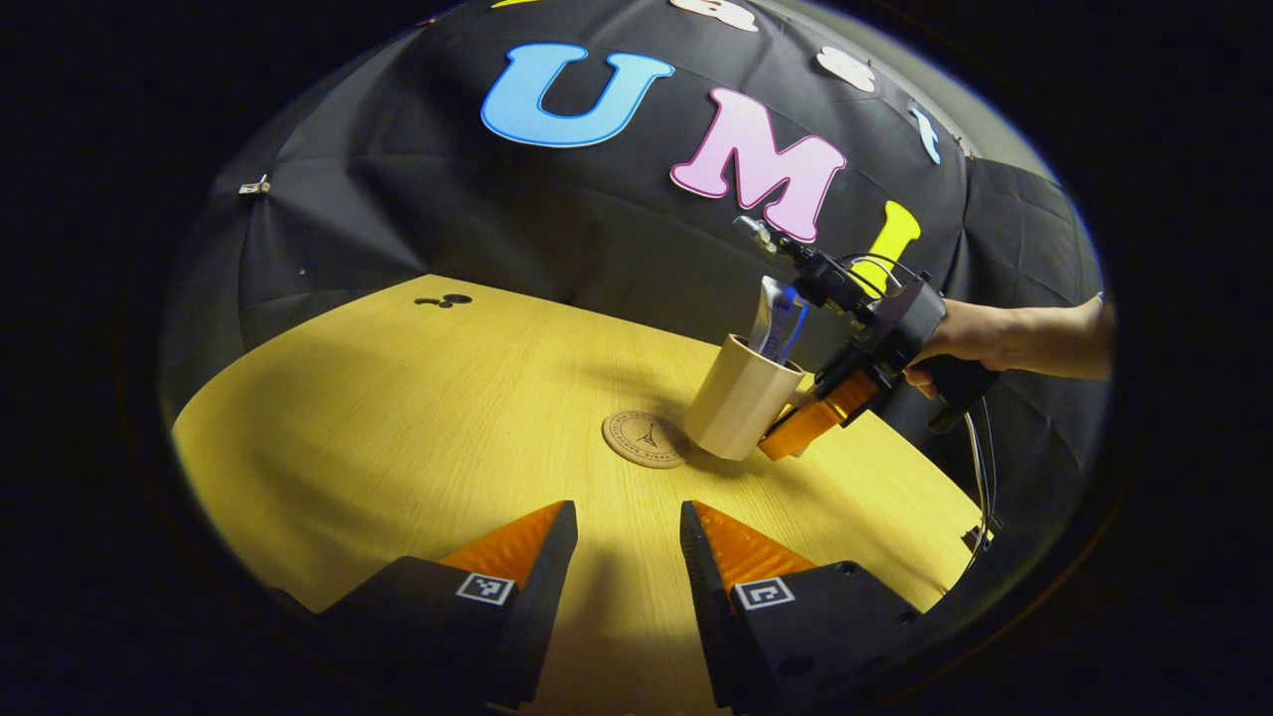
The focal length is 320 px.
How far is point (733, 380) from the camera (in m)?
0.257
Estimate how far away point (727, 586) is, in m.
0.077
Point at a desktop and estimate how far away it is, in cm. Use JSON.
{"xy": [399, 418], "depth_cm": 20.2}
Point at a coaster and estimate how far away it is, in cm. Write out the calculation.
Position in the image: (644, 441)
Opposite edges: (603, 421), (682, 456)
Span in the image = sqrt((682 - 603)^2 + (456 - 421)^2) = 86 px
Physical span: about 8.8 cm
Depth = focal length * physical span / span in the image = 320 * 8.8 / 86 = 32.7 cm
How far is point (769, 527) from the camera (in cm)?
22.9
